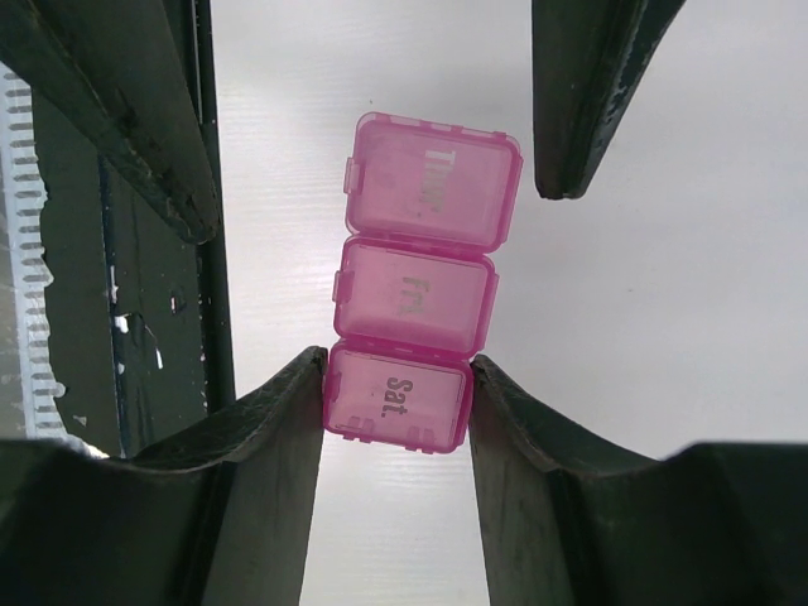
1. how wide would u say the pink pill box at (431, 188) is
around 4.0 centimeters
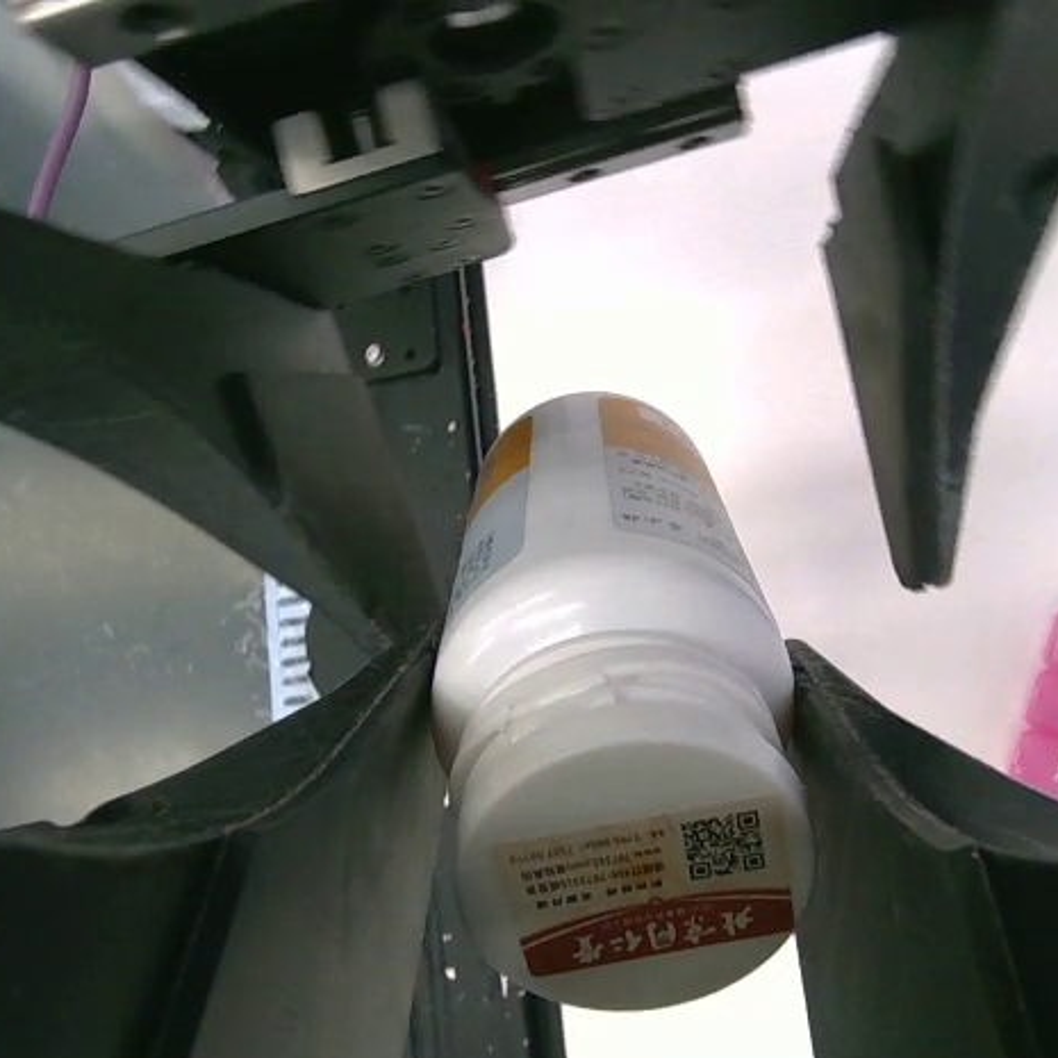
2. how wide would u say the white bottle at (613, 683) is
around 4.6 centimeters
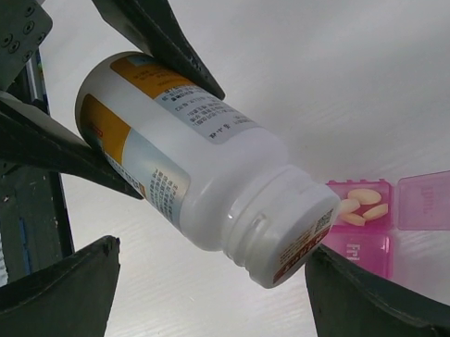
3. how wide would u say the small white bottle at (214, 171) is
around 4.4 centimeters
